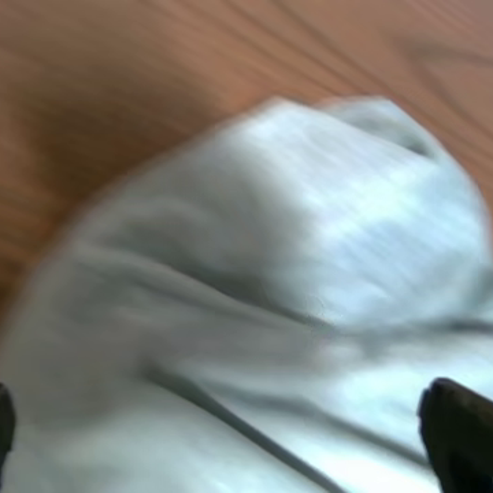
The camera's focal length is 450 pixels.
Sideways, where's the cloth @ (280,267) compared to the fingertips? 26 mm to the right.
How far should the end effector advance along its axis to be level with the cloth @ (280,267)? ~94 mm.
